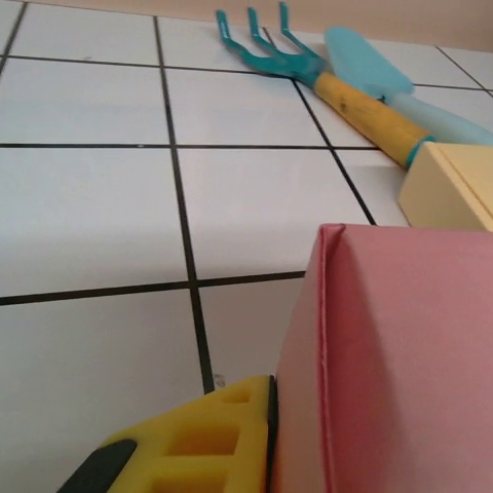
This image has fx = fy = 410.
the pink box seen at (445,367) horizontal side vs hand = Right.
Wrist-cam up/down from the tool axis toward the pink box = Up.
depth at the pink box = 67 mm.
